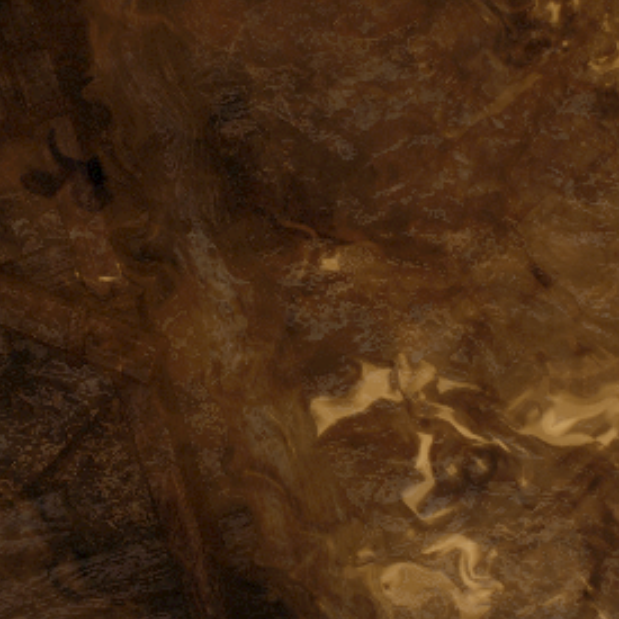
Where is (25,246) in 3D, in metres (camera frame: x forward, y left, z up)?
(3.38, 1.42, 0.31)

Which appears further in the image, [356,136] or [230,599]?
[356,136]

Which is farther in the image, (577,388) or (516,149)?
(577,388)

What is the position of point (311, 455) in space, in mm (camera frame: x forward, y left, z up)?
(2705, 15, -533)

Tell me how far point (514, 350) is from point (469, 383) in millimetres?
247

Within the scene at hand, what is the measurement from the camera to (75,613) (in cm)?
293

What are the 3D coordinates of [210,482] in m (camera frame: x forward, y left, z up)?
(3.41, 0.49, -0.82)

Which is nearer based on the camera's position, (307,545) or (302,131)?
(307,545)

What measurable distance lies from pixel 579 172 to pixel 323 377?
1.35 meters

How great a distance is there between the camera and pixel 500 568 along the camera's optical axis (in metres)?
3.62

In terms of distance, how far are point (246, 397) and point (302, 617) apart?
31.8 inches

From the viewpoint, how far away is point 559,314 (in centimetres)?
325

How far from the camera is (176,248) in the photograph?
270 cm

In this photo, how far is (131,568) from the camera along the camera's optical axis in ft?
9.60

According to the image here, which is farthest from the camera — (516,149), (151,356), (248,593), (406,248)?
(406,248)

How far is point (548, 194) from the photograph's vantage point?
3104mm

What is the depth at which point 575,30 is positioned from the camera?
2.92m

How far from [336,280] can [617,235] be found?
1.11 meters

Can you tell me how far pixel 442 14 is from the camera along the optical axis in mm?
3119

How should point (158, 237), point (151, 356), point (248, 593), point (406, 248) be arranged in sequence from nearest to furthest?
1. point (151, 356)
2. point (158, 237)
3. point (248, 593)
4. point (406, 248)

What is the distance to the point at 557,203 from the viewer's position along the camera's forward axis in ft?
10.1

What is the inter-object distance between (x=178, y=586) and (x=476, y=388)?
1.60m

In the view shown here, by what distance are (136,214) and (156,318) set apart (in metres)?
0.57
